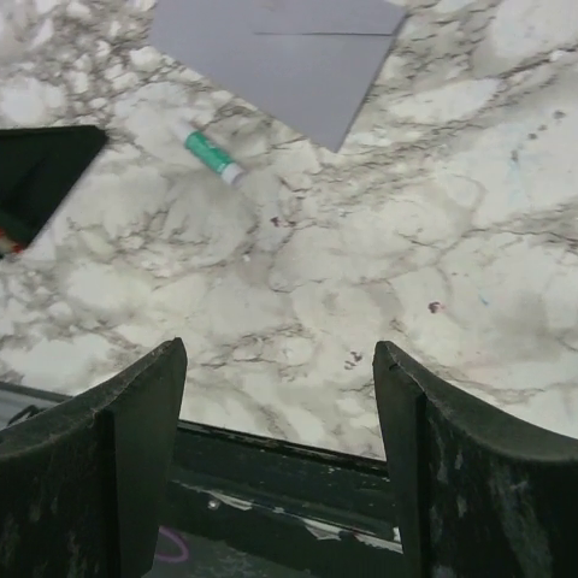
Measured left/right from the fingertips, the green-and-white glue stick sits 8.3 centimetres to the left.
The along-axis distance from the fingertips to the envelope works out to 30.3 centimetres.
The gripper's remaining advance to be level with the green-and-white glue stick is 29.1 centimetres.
